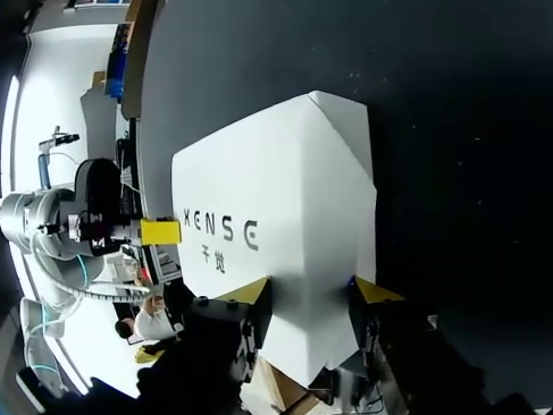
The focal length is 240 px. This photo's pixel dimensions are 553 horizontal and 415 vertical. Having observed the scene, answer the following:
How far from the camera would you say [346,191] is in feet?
0.33

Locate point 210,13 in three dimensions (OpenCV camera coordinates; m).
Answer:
(-0.100, -0.251, 0.230)

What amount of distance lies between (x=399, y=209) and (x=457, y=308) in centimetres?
6.0

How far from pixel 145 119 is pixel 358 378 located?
1.23m

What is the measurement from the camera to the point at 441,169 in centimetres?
8.4

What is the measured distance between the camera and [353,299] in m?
0.10

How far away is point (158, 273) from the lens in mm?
1241

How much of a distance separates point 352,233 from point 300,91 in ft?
0.31

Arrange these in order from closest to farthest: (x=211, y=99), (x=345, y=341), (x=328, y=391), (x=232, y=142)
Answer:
(x=345, y=341)
(x=232, y=142)
(x=211, y=99)
(x=328, y=391)

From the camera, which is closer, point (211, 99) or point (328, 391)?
point (211, 99)

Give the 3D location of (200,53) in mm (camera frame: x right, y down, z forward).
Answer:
(-107, -194, 253)

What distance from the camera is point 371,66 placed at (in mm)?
99

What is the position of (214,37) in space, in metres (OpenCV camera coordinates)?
(-0.082, -0.196, 0.223)

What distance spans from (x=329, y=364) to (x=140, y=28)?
2.29m

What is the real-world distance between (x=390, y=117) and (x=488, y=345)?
0.423 feet

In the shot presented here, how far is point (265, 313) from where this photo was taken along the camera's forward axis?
10.3 centimetres

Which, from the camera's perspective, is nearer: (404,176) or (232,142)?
(404,176)

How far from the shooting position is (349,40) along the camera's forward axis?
10.5 centimetres

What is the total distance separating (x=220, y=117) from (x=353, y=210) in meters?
0.17

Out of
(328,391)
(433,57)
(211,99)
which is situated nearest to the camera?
(433,57)

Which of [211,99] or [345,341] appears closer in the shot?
[345,341]

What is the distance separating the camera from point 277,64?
151mm

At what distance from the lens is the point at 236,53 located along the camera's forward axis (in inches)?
7.46
